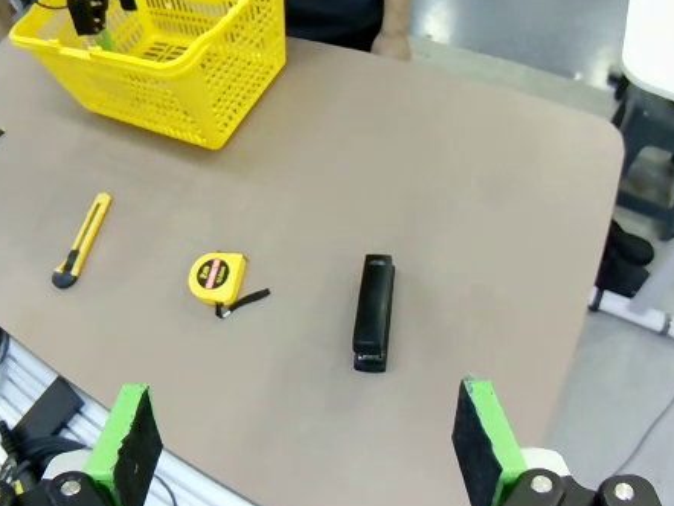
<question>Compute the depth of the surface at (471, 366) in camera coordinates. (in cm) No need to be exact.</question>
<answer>54</answer>
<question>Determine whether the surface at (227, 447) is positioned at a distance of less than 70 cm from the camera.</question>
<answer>yes</answer>
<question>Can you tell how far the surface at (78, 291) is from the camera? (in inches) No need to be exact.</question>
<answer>25</answer>
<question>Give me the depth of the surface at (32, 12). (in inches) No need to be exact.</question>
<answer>26</answer>
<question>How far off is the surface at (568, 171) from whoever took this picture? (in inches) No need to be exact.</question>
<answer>25</answer>
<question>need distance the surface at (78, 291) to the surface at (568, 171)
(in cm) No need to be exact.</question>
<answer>63</answer>
